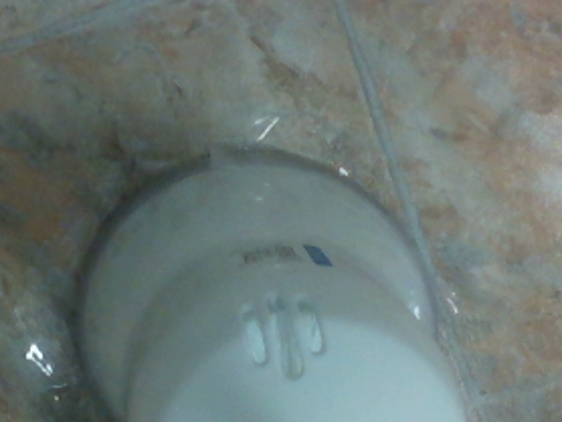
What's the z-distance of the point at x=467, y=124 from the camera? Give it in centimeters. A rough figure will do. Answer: ~47 cm.
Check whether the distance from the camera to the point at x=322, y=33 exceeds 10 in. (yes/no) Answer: Yes.
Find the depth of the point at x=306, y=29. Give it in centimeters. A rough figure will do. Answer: ~46 cm.
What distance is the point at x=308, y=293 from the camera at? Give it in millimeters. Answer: ~332 mm.
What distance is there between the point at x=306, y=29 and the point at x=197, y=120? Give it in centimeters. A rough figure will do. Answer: ~5 cm.
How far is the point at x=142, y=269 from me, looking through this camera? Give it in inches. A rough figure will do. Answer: ~16 in.
